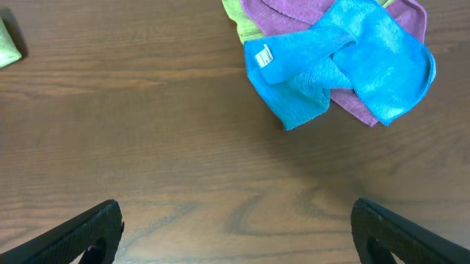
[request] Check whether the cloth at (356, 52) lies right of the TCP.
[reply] Yes.
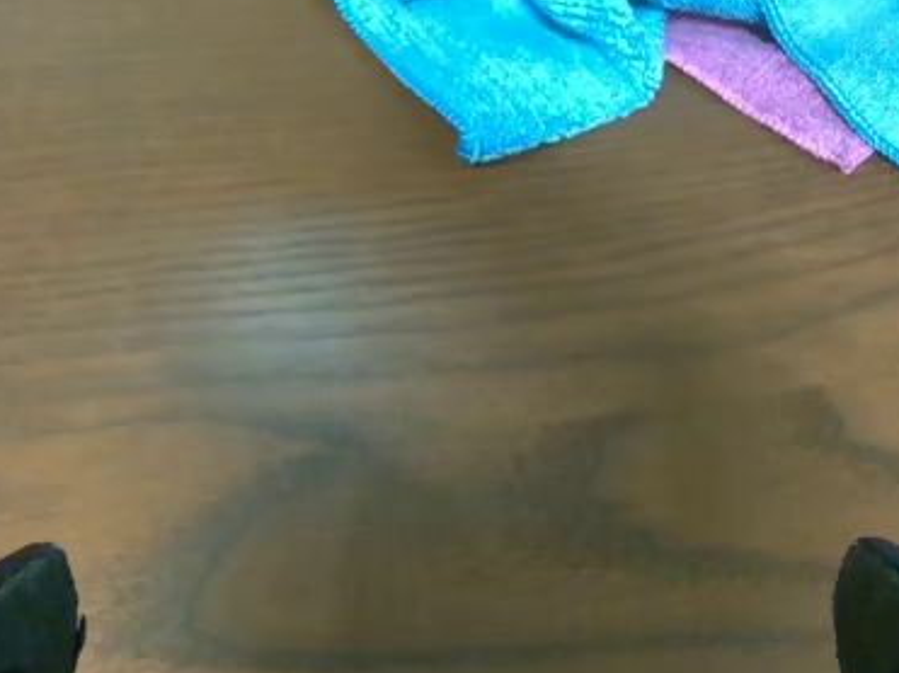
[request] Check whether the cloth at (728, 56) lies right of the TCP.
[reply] Yes.
